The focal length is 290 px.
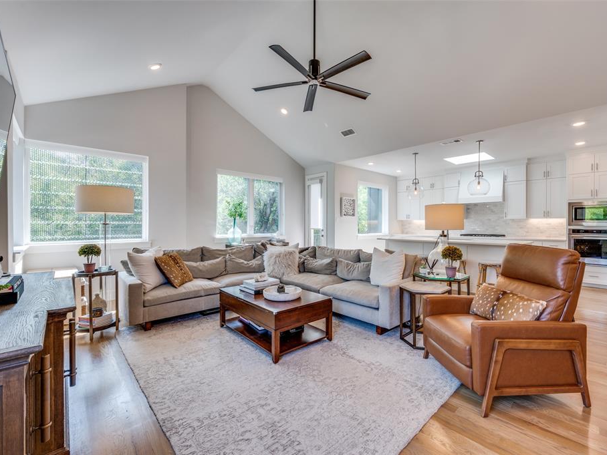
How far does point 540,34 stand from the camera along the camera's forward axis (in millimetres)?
2702

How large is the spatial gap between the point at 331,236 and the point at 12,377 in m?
5.76

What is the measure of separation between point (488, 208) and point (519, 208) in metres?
0.74

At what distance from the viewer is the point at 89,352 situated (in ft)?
9.09

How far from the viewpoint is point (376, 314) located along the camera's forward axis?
3029 mm

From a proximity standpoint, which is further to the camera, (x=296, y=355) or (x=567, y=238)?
(x=567, y=238)

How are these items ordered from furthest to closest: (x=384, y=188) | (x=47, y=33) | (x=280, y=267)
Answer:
(x=384, y=188), (x=280, y=267), (x=47, y=33)

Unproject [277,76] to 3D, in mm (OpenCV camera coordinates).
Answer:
(-383, -2313, 4486)

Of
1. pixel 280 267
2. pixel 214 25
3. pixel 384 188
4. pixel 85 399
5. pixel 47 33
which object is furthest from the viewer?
pixel 384 188

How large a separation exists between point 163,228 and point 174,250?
0.90m

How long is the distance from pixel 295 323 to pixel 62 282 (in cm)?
170

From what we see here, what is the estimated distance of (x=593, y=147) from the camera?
487 centimetres

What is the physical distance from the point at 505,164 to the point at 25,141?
8.14 m

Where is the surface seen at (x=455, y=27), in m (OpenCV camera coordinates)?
(1.58, -2.07, 2.94)

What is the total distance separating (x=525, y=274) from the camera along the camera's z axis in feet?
7.31

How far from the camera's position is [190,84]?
17.2ft

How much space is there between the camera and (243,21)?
3438 millimetres

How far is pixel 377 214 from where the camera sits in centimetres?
785

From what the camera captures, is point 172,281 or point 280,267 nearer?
point 172,281

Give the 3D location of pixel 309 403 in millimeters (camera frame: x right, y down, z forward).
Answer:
(42, 1170, 1932)

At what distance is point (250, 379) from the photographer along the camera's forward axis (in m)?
2.26

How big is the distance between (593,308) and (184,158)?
21.7 feet
